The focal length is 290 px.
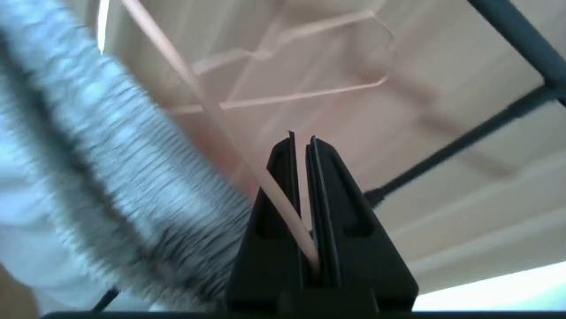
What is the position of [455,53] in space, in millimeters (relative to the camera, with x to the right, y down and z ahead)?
(306, -189, 505)

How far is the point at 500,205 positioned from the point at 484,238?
0.187 m

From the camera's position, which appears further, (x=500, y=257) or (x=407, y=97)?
(x=500, y=257)

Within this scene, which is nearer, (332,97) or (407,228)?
(332,97)

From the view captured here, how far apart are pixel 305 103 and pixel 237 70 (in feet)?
0.529

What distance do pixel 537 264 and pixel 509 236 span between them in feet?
0.421

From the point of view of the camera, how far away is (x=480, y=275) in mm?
1029

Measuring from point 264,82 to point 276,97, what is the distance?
0.042 m

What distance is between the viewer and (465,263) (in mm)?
1032

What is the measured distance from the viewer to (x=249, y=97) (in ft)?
2.126

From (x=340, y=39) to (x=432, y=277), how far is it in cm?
108.7

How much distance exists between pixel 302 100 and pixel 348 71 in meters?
0.118

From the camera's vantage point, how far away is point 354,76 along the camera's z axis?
22.41 inches

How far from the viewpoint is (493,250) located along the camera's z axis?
0.942 metres

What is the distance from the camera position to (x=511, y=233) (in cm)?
88.1

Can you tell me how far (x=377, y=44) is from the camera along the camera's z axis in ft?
1.679

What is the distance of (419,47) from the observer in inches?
19.91

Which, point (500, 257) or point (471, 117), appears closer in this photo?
point (471, 117)

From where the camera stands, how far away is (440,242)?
0.992 meters

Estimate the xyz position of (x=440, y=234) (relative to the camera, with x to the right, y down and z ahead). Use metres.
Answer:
(0.529, 0.246, 0.952)

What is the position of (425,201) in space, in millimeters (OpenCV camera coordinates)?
(415, 119, 828)
